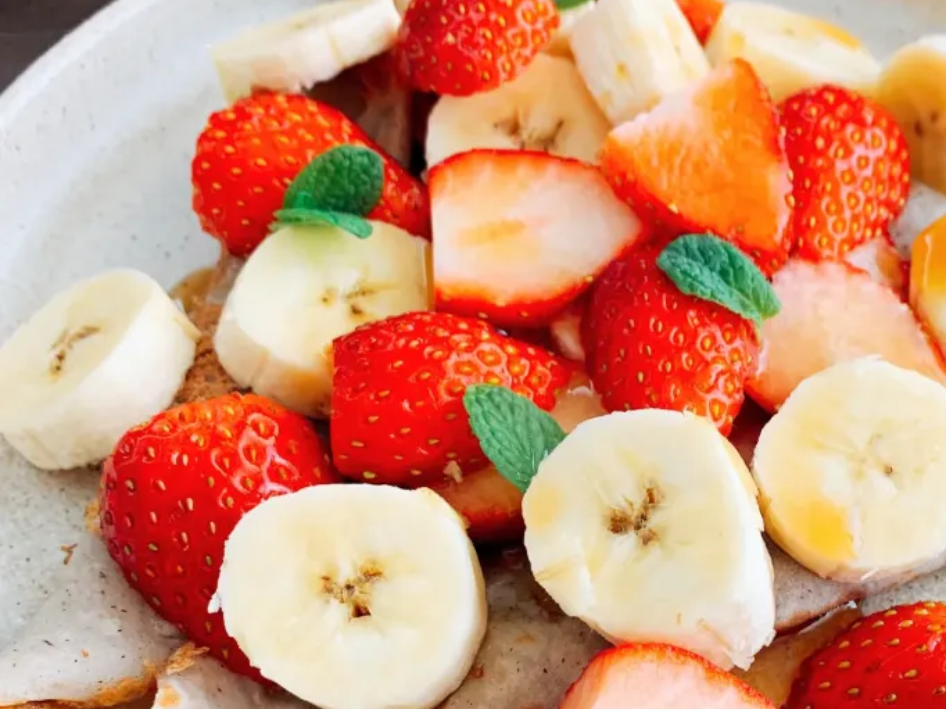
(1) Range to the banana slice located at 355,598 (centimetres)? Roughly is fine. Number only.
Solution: 23
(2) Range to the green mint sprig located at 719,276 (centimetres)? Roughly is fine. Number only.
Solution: 25
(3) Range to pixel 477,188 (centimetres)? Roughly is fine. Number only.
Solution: 26
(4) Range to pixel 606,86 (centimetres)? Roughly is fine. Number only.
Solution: 28
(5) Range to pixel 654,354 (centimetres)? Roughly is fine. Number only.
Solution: 25
